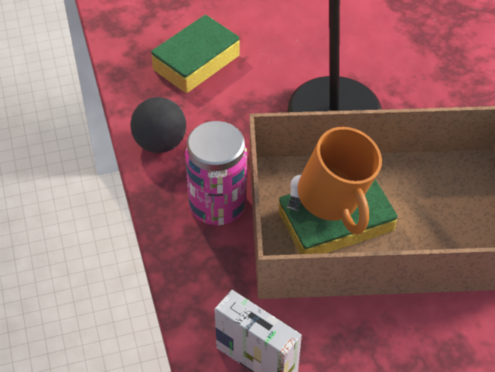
Am I right that the box at pixel (255,336) is closer to the camera than the sponge at pixel (195,53), or not? Reply YES or NO.
=> YES
Has the spot at pixel (470,5) got more than 56 centimeters of space between it and the camera? Reply YES or NO.
=> YES
What's the z-distance of the ball at pixel (158,125) from the camera?
=> 107.3 centimeters
